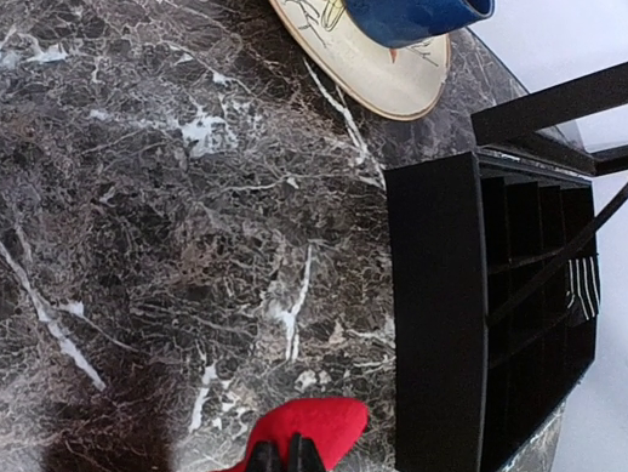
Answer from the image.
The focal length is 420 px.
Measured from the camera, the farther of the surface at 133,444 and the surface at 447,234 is the surface at 447,234.
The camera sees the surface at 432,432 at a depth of 27.6 cm.
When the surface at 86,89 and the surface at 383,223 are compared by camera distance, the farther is the surface at 383,223.
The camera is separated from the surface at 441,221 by 26.8 cm.
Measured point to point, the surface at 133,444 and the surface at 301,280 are 13.4 cm apart.
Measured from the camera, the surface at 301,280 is 25.0 cm away.
